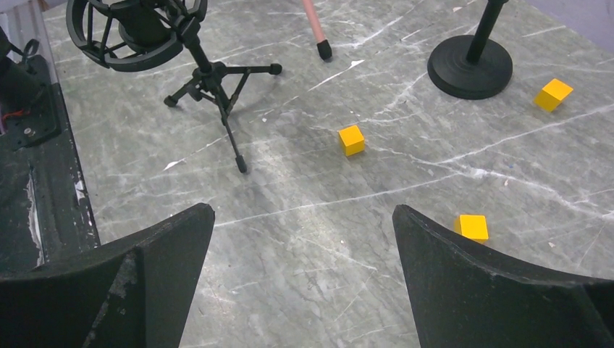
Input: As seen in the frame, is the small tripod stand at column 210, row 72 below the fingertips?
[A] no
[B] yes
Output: A
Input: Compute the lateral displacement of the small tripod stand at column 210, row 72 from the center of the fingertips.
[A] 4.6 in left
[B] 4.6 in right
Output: A
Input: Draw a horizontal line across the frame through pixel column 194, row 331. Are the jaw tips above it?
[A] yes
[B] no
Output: A
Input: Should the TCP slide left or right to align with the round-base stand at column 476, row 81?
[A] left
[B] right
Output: B
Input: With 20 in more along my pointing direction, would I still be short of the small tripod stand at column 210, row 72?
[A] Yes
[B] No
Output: B
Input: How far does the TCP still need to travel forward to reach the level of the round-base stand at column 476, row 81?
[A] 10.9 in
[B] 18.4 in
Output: A
